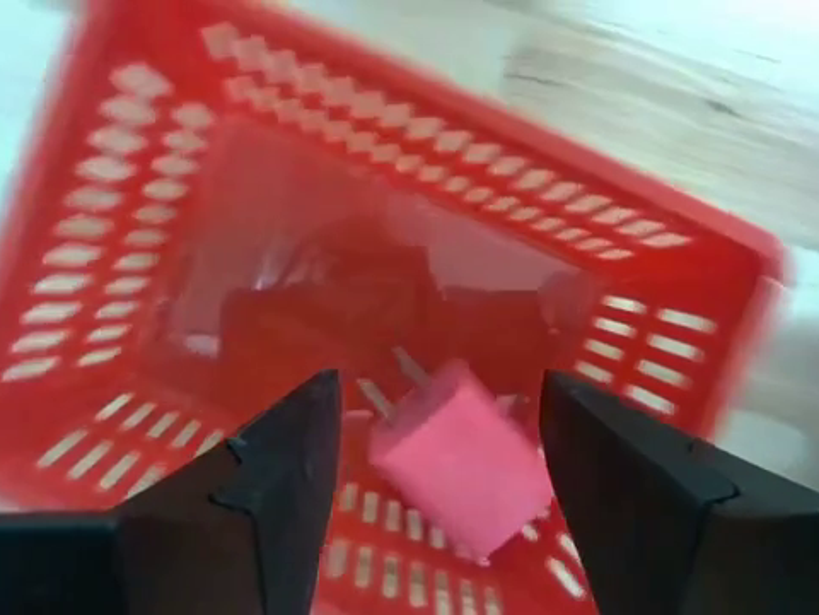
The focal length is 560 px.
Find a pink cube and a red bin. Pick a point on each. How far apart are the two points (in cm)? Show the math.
Pink cube: at (461, 462), depth ≈ 13.9 cm
Red bin: at (128, 257), depth ≈ 14.7 cm
Offset in the image plane ≈ 10.2 cm
Depth offset = 14.7 - 13.9 = 0.8 cm
Total distance = √(offset in the image plane² + depth offset²) = √(10.2² + 0.8²) = 10.2 cm
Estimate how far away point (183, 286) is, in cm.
16.5
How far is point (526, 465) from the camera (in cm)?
14.0
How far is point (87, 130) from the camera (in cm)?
11.5
